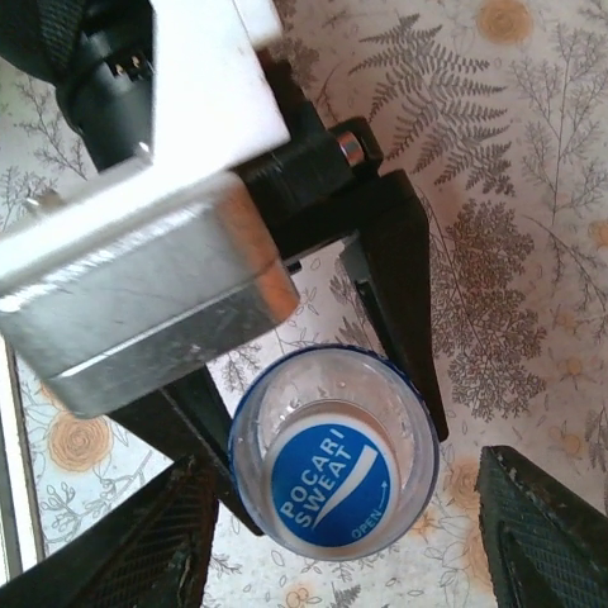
**Question:** Fingertips to the bottle at column 333, row 455: how far (inches)? Leave out the unit.
**Answer:** 0.2

